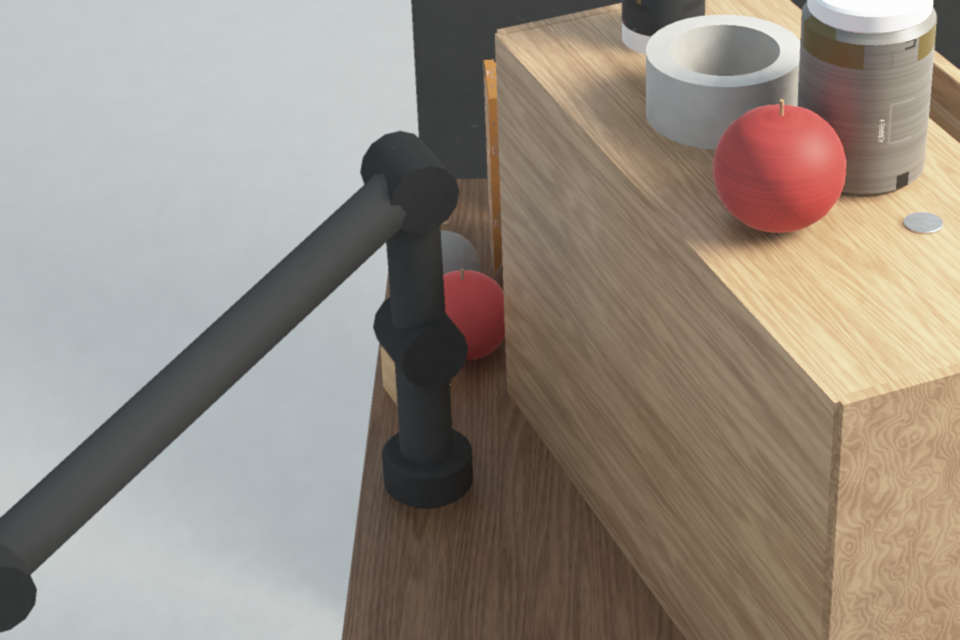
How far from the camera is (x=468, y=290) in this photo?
1943mm

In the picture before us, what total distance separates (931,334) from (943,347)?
0.048ft

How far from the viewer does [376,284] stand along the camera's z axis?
3.78 meters

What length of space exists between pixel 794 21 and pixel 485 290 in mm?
354

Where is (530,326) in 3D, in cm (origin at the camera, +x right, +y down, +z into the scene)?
(3.9, 0.5, 184.5)

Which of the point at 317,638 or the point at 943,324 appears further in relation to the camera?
the point at 317,638

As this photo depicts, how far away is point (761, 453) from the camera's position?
1478 millimetres

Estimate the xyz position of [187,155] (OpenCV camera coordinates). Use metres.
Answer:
(-0.509, -0.286, 4.142)

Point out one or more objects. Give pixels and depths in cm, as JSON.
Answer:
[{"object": "coin", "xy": [923, 223], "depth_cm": 151.5}]

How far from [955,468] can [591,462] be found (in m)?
0.42

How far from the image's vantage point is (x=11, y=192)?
405.6cm

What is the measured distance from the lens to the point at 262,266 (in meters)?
3.83

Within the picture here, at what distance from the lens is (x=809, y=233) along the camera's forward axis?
151.4 centimetres

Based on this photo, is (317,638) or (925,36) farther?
(317,638)

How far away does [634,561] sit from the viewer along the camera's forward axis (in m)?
1.75

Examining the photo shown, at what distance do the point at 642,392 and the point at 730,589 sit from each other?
15.5cm

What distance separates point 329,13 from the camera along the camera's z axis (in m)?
4.58

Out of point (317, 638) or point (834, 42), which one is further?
point (317, 638)
